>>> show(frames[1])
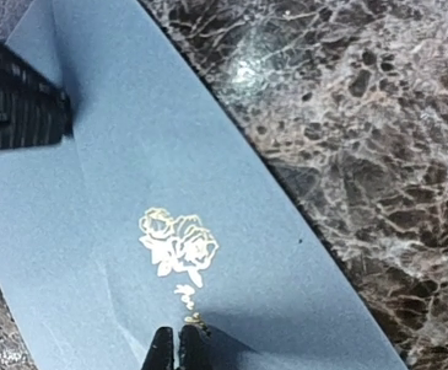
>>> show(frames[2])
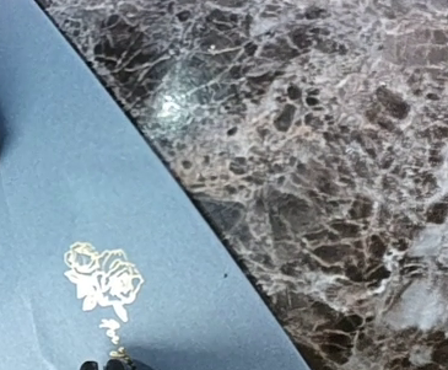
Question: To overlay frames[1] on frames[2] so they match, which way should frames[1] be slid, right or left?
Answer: Left

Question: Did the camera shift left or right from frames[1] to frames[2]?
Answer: Right

